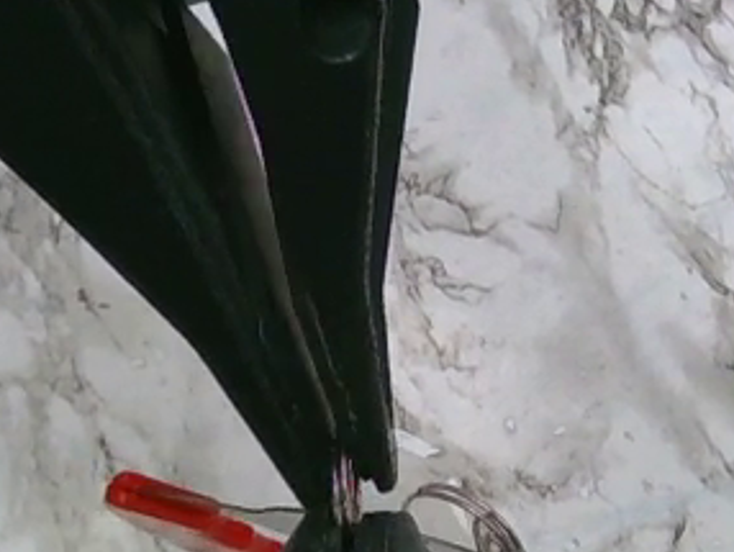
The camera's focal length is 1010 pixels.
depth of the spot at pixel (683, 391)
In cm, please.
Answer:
34.9 centimetres
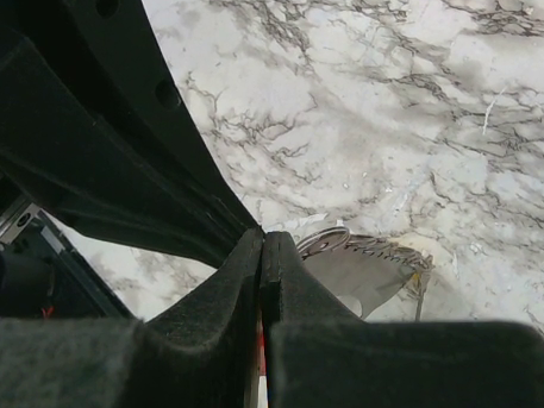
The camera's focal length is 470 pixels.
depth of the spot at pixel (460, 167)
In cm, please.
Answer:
33.3 centimetres
